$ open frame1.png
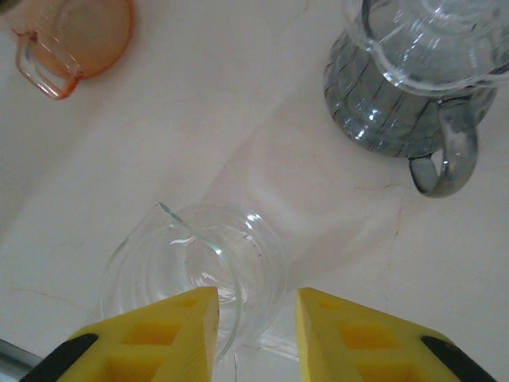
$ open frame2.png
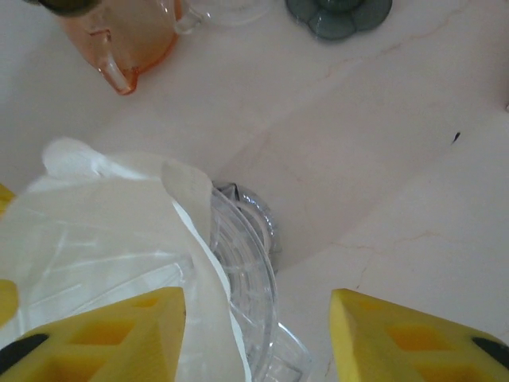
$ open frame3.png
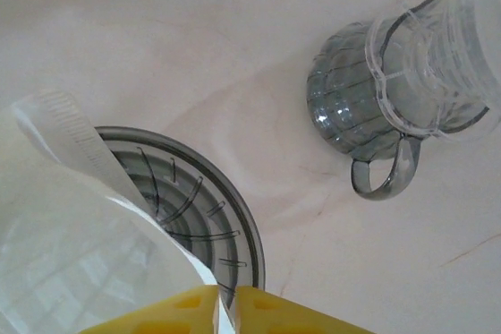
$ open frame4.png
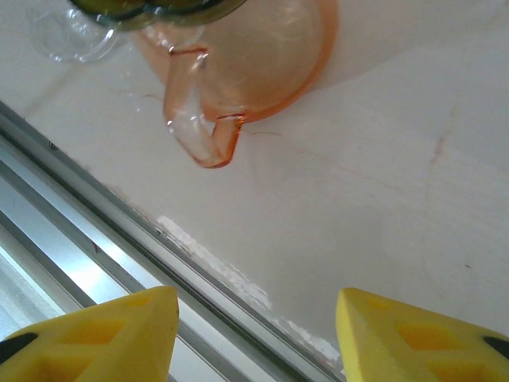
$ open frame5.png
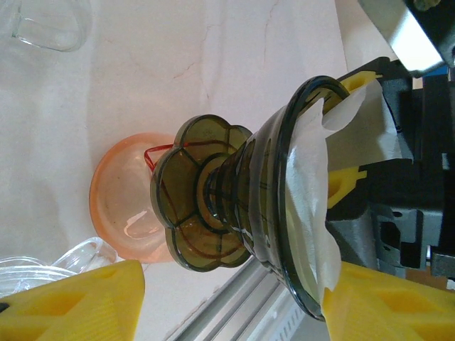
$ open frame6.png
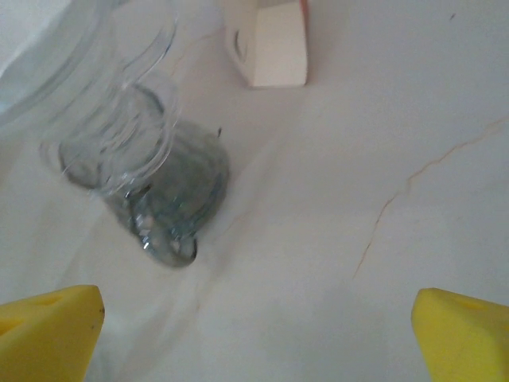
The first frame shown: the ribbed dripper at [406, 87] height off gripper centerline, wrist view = 5.1cm up
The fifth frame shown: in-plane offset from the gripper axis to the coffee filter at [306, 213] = 2.3cm to the right, 2.1cm up
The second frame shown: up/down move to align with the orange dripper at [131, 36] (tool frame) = 7.1cm up
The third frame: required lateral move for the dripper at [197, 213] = left
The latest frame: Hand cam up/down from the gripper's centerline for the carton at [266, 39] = up
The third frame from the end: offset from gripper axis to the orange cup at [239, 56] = 1.0cm to the left, 6.1cm up
